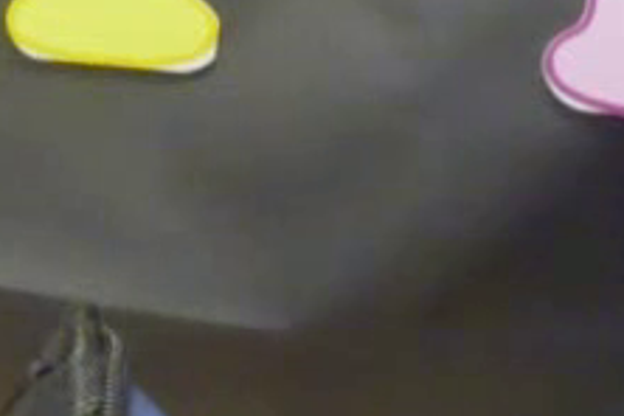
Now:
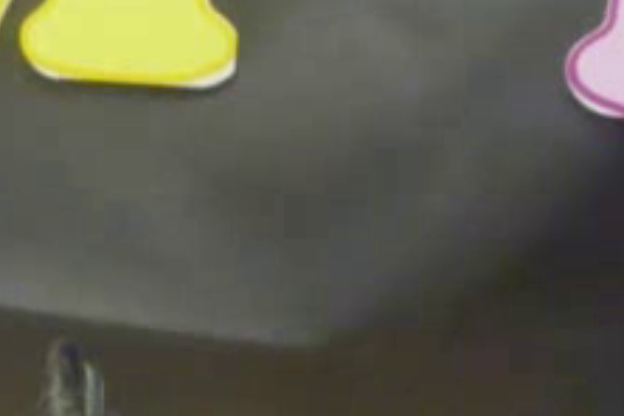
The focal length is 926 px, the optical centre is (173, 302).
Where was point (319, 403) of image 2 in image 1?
[286, 391]
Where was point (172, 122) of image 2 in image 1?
[152, 106]
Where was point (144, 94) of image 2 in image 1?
[126, 77]
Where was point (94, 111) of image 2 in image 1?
[75, 92]
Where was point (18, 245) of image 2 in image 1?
out of view
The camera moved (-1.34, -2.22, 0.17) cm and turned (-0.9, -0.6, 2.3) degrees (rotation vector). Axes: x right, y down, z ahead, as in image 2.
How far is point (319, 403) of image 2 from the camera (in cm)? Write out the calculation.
Same point in image 1: (286, 391)
Lens distortion: too large to triangulate
Estimated depth ≈ 63.3 cm
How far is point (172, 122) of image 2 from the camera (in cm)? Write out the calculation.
Same point in image 1: (152, 106)
Lens distortion: too large to triangulate
Estimated depth ≈ 60.1 cm
